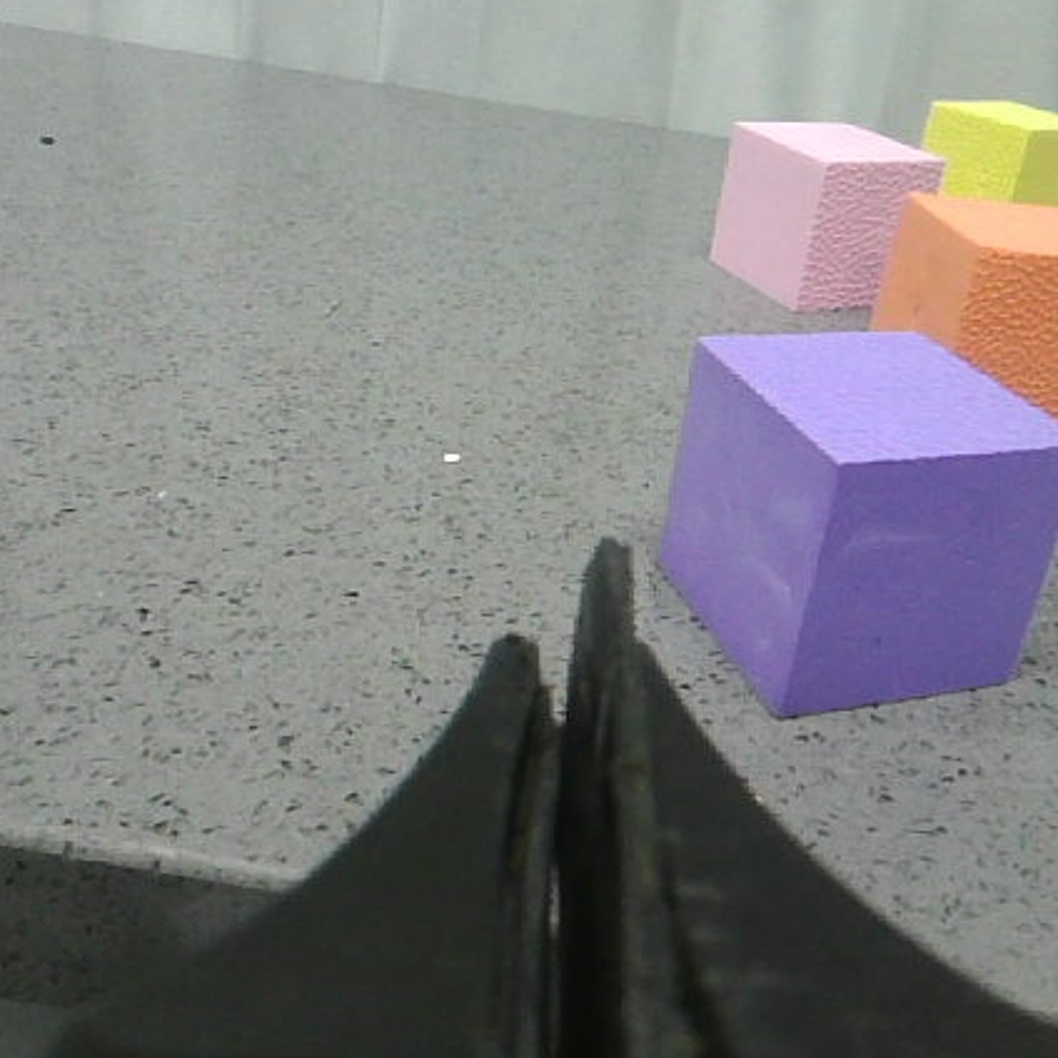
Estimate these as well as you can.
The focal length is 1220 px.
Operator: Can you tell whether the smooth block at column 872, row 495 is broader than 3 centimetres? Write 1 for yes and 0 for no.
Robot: 1
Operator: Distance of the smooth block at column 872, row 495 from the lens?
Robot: The camera is 230 millimetres from the smooth block at column 872, row 495.
